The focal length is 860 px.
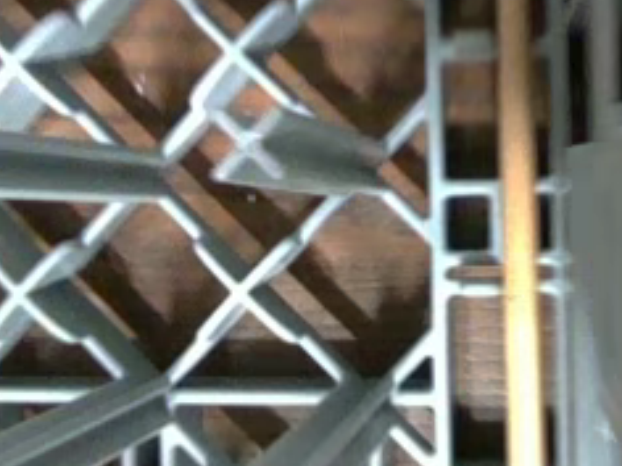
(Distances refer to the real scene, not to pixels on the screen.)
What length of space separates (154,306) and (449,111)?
8.6 cm

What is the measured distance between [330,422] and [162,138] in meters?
0.093

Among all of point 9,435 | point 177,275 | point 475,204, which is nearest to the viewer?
point 9,435

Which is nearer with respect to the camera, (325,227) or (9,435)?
(9,435)

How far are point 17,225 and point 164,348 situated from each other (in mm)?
48

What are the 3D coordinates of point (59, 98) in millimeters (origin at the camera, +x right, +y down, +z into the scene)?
(-57, -31, 207)

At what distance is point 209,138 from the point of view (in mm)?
211

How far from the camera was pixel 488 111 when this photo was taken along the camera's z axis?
0.190 meters

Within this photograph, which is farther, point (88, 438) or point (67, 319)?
point (67, 319)

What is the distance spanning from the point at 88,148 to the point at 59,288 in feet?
0.167

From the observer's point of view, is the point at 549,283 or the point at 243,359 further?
the point at 243,359

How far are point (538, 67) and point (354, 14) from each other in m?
0.047

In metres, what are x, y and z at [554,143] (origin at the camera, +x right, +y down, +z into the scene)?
(0.053, -0.019, 0.179)

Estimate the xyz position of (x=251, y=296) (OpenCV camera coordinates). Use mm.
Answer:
(-12, 14, 190)

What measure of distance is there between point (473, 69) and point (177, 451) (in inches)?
4.36

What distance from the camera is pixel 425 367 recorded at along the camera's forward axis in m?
0.194

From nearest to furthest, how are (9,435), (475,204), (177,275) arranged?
(9,435) < (475,204) < (177,275)

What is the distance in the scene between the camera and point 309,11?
0.199 m

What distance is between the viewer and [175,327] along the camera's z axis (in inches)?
8.44

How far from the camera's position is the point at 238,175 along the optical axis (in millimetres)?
123

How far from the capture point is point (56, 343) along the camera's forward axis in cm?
21.9

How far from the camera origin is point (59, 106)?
20.7 centimetres

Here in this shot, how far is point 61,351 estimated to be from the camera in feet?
0.720
